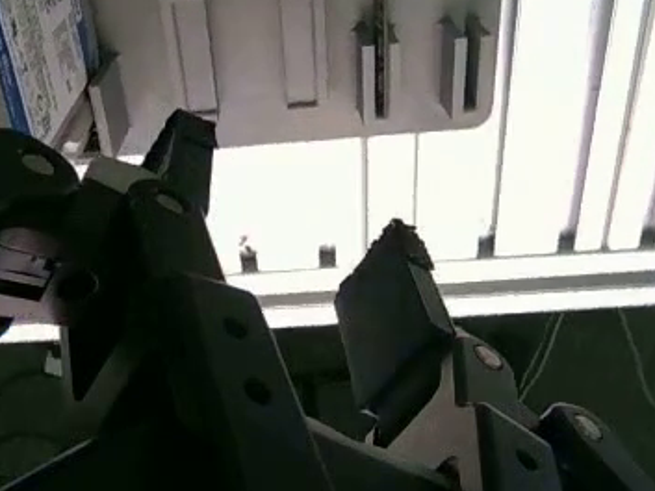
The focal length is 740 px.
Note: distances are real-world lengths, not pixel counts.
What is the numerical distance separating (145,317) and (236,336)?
13mm

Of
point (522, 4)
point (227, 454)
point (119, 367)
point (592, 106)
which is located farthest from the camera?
point (592, 106)

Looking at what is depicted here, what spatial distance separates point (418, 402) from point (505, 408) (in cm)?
1.6

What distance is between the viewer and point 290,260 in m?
0.378

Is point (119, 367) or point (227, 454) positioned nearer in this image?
point (227, 454)

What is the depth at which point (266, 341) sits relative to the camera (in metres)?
0.087

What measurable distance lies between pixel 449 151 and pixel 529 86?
0.146 ft

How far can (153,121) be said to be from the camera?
32.3 centimetres

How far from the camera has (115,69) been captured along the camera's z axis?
302 mm

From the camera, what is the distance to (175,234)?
0.104 meters

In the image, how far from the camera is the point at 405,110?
331mm

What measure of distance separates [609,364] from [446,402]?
5.166 feet

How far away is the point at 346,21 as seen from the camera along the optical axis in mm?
307

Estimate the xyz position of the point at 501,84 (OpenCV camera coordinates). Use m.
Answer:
(0.077, -0.072, 0.338)

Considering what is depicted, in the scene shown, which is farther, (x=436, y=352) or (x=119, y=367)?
(x=436, y=352)

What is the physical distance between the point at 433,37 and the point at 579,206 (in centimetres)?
11.9

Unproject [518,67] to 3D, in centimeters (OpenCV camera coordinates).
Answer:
(8.3, -7.8, 33.4)

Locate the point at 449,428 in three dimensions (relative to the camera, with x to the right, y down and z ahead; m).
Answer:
(0.017, 0.026, 0.105)

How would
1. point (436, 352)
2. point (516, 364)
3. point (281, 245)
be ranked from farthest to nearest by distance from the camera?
point (516, 364) → point (281, 245) → point (436, 352)

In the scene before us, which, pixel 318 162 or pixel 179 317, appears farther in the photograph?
pixel 318 162

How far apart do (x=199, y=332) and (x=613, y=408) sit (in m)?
1.706

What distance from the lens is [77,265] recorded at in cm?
10.0

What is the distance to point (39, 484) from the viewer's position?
0.216 feet
